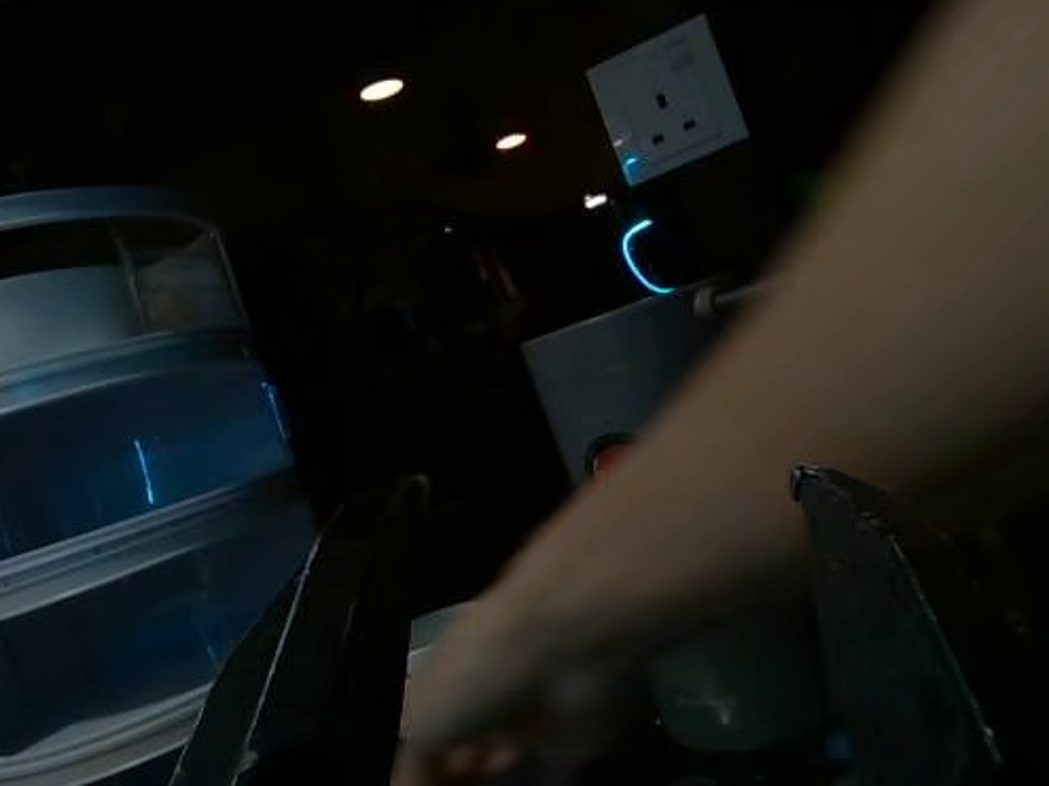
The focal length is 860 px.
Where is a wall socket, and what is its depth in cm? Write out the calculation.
Position in the image: (662, 94)
Endpoints: (607, 124), (725, 76)
Apparent size = √((725 − 607)² + (124 − 76)²) = 127 px
Physical size ≈ 8.7 cm
Distance = focal length × physical size / apparent size = 860 × 8.7 / 127 = 58.9 cm
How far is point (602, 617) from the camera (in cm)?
22.4
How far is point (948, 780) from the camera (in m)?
0.071
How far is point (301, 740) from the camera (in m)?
0.066
